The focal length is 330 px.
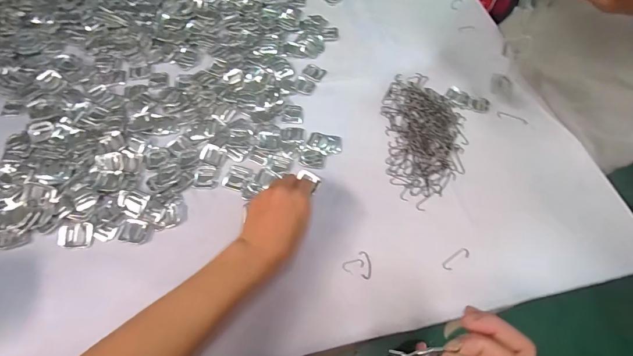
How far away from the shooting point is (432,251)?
1.366 ft

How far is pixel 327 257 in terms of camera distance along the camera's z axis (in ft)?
1.33

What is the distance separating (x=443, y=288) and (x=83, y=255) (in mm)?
433

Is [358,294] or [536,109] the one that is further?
[536,109]

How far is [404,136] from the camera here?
0.50m

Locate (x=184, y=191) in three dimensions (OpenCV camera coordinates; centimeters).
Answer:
(-17.6, 1.8, 44.0)

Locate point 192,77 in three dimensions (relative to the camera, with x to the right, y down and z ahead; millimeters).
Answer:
(-204, -166, 543)

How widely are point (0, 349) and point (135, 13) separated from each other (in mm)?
546

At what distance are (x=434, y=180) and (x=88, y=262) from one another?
454mm

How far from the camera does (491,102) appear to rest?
1.759ft

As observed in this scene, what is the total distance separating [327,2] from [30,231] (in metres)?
0.61

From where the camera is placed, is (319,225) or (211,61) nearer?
(319,225)

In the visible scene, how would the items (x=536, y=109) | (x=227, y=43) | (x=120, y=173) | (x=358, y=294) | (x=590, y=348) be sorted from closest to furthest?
(x=358, y=294)
(x=120, y=173)
(x=536, y=109)
(x=227, y=43)
(x=590, y=348)

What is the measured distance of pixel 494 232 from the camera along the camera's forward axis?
16.88 inches

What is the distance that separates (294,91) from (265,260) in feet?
1.02

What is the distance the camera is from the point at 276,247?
322 millimetres

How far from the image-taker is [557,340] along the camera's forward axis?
4.449 ft

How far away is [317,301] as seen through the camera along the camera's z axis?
38.3 cm

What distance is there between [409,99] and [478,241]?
0.794 feet

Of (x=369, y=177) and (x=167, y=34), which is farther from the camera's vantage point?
(x=167, y=34)

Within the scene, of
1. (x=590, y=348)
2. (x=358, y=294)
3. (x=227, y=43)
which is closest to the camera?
(x=358, y=294)

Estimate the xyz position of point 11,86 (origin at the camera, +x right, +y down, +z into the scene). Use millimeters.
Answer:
(-473, -142, 512)

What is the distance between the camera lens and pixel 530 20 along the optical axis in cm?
50.2
